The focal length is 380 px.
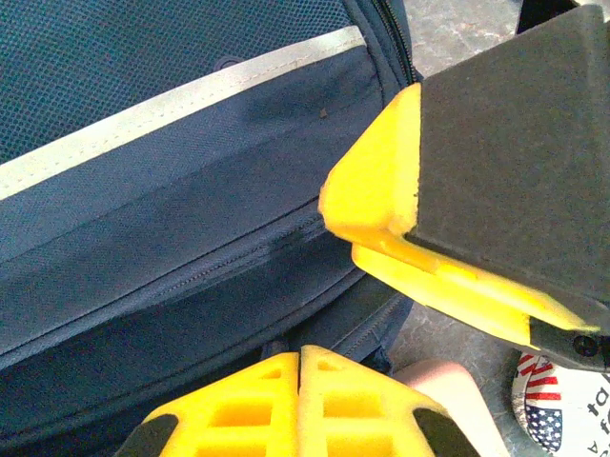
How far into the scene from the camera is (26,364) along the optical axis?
0.434 feet

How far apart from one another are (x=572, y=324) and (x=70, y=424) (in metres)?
0.160

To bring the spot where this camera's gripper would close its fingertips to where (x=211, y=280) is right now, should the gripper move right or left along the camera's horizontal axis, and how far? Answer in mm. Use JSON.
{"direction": "left", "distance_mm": 35}

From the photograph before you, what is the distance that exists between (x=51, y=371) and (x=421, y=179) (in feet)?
0.465

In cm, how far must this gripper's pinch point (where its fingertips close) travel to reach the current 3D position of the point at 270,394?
2.5

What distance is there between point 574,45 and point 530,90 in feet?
0.036

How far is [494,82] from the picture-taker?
0.073 metres

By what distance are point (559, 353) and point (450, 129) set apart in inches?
3.19

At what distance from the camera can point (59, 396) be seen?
0.134m

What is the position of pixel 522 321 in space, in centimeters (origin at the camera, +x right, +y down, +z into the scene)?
(6.8, 2.8, 11.4)

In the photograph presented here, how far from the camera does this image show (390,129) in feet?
0.270

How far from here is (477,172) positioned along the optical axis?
2.71 inches

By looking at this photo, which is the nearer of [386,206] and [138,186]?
[386,206]

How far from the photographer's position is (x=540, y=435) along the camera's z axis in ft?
0.651

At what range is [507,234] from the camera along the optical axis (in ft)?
0.206

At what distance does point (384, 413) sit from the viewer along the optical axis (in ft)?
0.221

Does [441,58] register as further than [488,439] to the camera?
Yes

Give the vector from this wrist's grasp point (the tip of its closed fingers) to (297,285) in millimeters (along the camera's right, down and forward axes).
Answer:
(-2, -12, 62)

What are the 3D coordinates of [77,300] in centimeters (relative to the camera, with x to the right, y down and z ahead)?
(-7.8, 2.5, 13.0)

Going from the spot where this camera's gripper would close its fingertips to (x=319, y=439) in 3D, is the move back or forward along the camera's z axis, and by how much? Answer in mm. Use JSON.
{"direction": "back", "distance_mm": 38}

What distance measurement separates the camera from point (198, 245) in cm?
13.9

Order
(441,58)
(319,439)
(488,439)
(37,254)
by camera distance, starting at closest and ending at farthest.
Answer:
(319,439), (37,254), (488,439), (441,58)

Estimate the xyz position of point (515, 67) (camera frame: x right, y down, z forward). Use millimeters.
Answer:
(42, -32, 72)

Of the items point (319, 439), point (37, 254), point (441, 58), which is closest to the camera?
point (319, 439)

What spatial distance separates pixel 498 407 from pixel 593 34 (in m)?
0.218

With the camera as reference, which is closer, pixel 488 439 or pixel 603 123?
pixel 603 123

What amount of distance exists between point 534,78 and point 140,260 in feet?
0.414
